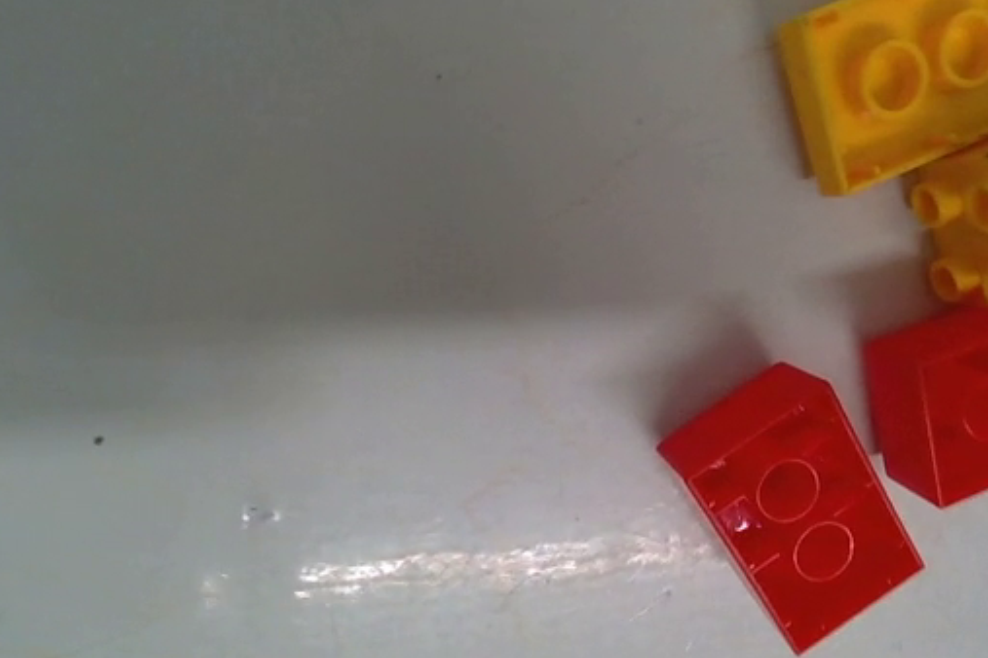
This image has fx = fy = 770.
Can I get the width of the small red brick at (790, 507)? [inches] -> Measured across, the small red brick at (790, 507) comes to 1.2 inches.
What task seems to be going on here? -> possibly picking up or sorting toy bricks
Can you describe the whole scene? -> Red and yellow plastic toy bricks lie along the right side of a pale grey, slightly shiny surface. Some of the bricks are cut off by the edge of the photo. The rest of the surface is mostly bare, with a few dark specks and a bright streak of reflected light near the bottom.
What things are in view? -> red and yellow toy bricks, a pale grey surface
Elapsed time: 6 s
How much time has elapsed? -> 6 s
